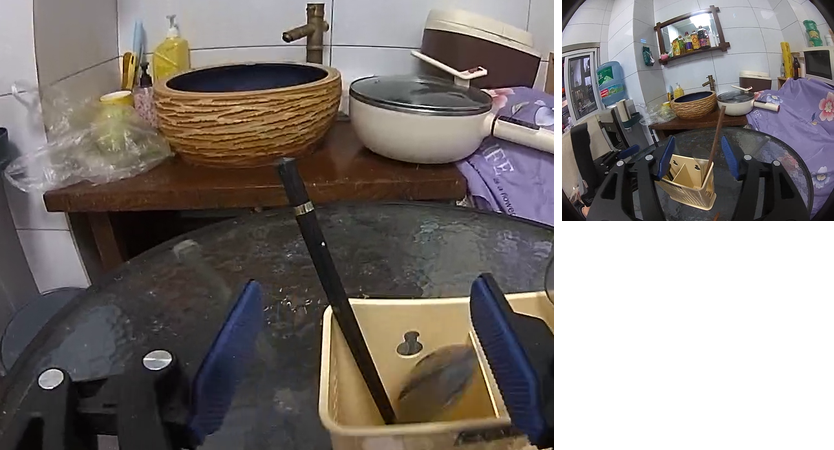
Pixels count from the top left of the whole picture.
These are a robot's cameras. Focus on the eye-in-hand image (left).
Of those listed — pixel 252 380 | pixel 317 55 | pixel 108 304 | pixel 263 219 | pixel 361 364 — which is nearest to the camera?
pixel 361 364

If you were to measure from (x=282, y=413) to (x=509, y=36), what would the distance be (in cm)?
90.6

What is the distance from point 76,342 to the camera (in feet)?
1.201

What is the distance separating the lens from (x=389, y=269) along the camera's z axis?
45.0 cm

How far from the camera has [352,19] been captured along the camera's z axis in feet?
3.021

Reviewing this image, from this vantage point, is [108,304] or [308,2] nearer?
[108,304]

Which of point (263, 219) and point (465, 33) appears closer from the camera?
point (263, 219)

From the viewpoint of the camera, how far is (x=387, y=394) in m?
0.199

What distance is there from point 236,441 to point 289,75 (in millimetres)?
794

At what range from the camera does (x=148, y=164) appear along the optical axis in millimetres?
720

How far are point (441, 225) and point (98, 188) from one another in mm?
591

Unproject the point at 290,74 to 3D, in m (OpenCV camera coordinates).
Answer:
(0.021, -0.348, 0.877)

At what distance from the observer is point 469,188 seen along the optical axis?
0.644 metres

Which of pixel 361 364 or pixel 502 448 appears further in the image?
pixel 361 364

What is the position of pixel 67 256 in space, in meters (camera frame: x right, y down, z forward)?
(-0.486, 0.083, 0.818)

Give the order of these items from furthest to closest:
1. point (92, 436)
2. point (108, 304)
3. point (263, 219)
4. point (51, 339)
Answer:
1. point (263, 219)
2. point (108, 304)
3. point (51, 339)
4. point (92, 436)

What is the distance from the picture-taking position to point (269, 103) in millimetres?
623

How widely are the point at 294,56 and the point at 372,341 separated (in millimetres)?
934

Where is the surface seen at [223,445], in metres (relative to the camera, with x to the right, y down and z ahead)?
(-0.050, 0.170, 0.273)

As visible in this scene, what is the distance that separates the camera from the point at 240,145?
66.5 centimetres

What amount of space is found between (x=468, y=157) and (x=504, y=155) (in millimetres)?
71

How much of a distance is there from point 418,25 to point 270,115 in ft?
1.948

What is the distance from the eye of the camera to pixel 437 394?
0.181 m
